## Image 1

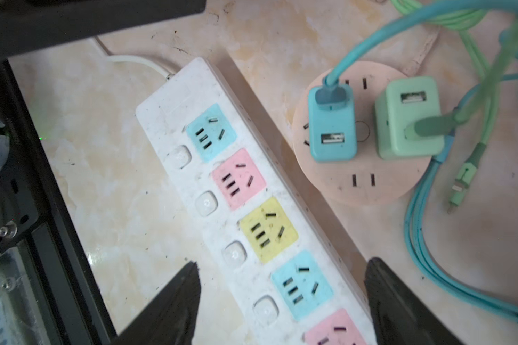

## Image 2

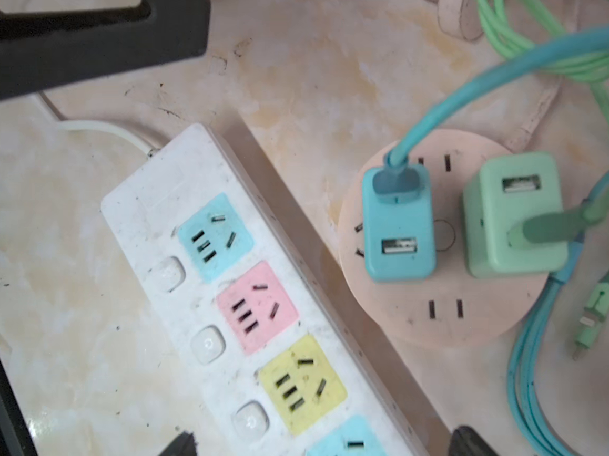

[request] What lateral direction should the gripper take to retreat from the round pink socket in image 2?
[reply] left
